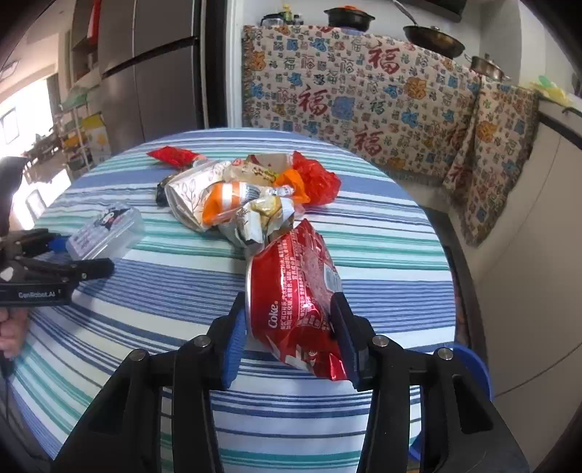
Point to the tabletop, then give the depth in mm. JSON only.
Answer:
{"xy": [146, 283], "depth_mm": 168}

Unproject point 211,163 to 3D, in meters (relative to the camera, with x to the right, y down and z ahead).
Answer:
(-0.088, -0.089, 0.233)

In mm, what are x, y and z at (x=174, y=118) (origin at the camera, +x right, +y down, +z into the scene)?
(-566, -608, 884)

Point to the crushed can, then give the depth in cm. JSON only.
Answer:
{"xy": [298, 294], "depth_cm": 10.5}

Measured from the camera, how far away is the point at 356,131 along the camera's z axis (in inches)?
31.46

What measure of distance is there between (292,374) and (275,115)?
36.92 inches

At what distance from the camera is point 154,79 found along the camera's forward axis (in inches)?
29.02

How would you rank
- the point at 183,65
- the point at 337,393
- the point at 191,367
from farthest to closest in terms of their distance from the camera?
1. the point at 183,65
2. the point at 337,393
3. the point at 191,367

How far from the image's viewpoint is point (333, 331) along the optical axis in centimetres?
10.0

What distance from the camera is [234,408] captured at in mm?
108

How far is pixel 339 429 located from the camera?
10.1cm

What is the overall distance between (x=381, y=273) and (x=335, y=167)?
0.735 feet

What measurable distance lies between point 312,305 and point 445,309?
6.18 inches

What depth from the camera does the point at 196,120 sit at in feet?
2.86

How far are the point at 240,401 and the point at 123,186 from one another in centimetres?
35.4

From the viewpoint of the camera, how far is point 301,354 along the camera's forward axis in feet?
0.33

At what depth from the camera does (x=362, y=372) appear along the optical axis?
0.06 m

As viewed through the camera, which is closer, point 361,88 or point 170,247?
point 170,247

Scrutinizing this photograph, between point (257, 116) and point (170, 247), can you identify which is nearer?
point (170, 247)
